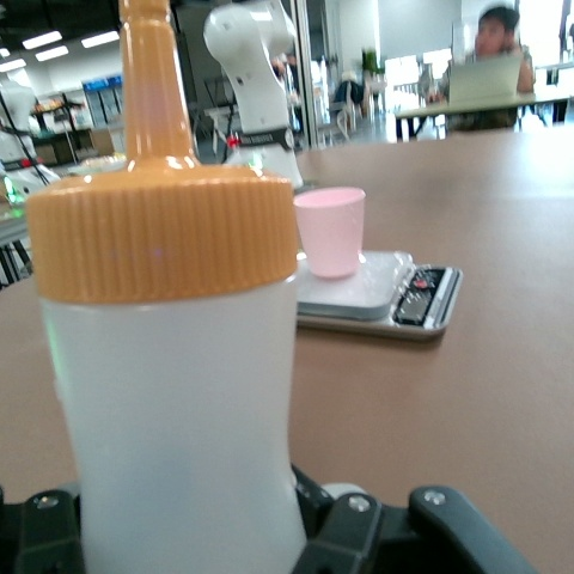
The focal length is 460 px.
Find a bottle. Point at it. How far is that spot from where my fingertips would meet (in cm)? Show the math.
Where the fingertips would meet: pixel (221, 457), depth ≈ 16.4 cm
Bottle: pixel (165, 257), depth ≈ 7.0 cm
Forward = object depth − fingertip depth = 7.0 − 16.4 = -9.4 cm
Right of the fingertips ≈ -0.2 cm
Down from the fingertips ≈ -6.4 cm
Distance = √(forward² + right² + down²) = √((-9.4)² + (-0.2)² + (-6.4)²) = 11.4 cm
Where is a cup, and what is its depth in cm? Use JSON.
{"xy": [329, 212], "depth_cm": 45.7}
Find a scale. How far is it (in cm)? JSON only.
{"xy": [396, 298], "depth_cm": 47.0}
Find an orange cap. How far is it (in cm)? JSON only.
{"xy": [172, 227], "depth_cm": 6.9}
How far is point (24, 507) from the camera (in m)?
0.108
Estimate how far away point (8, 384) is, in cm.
47.5
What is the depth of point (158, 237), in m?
0.069
